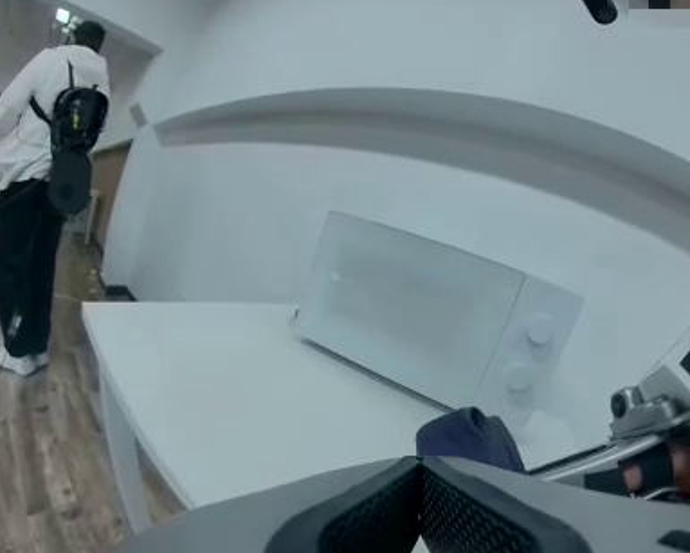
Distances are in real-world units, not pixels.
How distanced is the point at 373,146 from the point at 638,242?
3.062ft

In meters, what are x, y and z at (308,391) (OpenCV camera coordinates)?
(-0.056, 0.161, 0.372)

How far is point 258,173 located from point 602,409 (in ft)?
5.498

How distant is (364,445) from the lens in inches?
10.80

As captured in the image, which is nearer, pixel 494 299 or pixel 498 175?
pixel 494 299

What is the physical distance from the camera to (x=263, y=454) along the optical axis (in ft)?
0.753

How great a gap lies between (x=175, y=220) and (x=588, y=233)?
2243mm

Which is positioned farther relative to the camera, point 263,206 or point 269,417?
point 263,206

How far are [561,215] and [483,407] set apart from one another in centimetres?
62.1

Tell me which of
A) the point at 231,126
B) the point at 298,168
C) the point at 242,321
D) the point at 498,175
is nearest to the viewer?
the point at 242,321

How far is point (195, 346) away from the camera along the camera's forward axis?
0.406 meters

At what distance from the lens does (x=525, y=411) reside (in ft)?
1.037

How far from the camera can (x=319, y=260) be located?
1.732 feet

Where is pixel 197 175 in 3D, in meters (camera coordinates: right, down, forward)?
(-0.960, -0.656, 1.734)

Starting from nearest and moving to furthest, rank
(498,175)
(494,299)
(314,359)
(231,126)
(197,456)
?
(197,456)
(494,299)
(314,359)
(498,175)
(231,126)

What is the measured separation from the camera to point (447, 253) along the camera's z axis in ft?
1.329

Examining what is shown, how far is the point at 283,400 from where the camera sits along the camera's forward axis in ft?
1.091

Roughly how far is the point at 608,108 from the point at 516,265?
498mm

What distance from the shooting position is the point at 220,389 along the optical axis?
318mm

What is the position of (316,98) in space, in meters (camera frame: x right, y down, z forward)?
(-0.141, -0.710, 1.046)

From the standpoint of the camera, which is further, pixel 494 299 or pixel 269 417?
pixel 494 299

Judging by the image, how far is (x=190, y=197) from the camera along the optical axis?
1.754 metres

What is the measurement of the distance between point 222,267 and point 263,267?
338 millimetres
